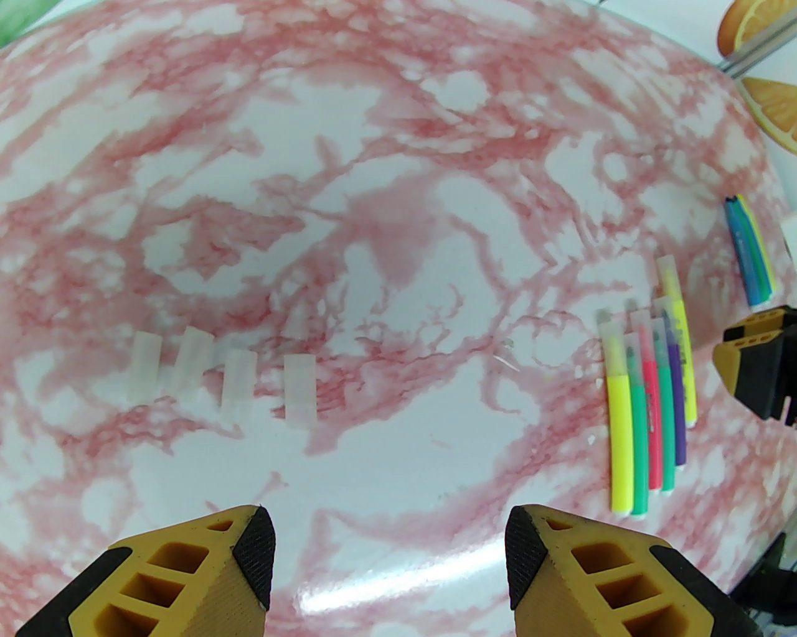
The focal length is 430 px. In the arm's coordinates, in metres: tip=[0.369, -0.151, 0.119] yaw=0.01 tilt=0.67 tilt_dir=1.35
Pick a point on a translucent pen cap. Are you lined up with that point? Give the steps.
Translucent pen cap: pixel (610, 330)
Going straight down, the gripper lands at: (325, 453)
Error right in the image ≈ 0.180 m
Error up in the image ≈ 0.065 m
Image right, in the arm's axes = (cos(yaw), sin(yaw)) = (cos(0.01), sin(0.01)) = (1.000, 0.010)
Image up, in the arm's axes = (-sin(yaw), cos(yaw)) = (-0.010, 1.000)
Move = error right · image right + error up · image up = 0.180 · (1.000, 0.010) + 0.065 · (-0.010, 1.000) = (0.179, 0.067) m
Target = tip + move = (0.369, -0.151) + (0.179, 0.067) = (0.548, -0.084) m
Length of the move = √(0.179² + 0.067²) = 0.191 m
Lined up (within 0.02 m)? 0.191 ≥ 0.02, so no
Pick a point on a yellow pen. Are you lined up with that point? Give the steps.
Yellow pen: pixel (618, 388)
Going straight down, the gripper lands at: (325, 453)
Error right in the image ≈ 0.178 m
Error up in the image ≈ 0.027 m
Image right, in the arm's axes = (cos(yaw), sin(yaw)) = (cos(0.01), sin(0.01)) = (1.000, 0.010)
Image up, in the arm's axes = (-sin(yaw), cos(yaw)) = (-0.010, 1.000)
Move = error right · image right + error up · image up = 0.178 · (1.000, 0.010) + 0.027 · (-0.010, 1.000) = (0.178, 0.029) m
Target = tip + move = (0.369, -0.151) + (0.178, 0.029) = (0.547, -0.122) m
Length of the move = √(0.178² + 0.029²) = 0.180 m
Lined up (within 0.02 m)? 0.180 ≥ 0.02, so no
